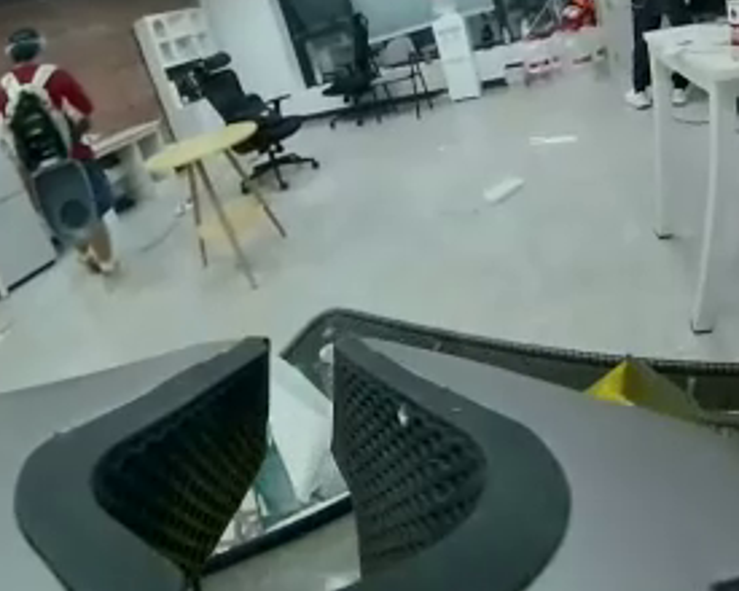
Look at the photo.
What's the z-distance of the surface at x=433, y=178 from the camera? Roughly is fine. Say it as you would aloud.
Two hundred forty-four centimetres
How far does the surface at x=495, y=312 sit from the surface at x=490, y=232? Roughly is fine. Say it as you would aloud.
Fifty-two centimetres
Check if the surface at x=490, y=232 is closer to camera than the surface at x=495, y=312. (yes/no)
No
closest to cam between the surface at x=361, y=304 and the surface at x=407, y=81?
The surface at x=361, y=304
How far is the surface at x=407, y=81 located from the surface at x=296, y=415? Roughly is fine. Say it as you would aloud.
Four hundred thirty-seven centimetres
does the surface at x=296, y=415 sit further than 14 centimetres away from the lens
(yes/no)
Yes
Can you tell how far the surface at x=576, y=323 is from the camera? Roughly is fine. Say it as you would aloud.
One hundred thirty-two centimetres
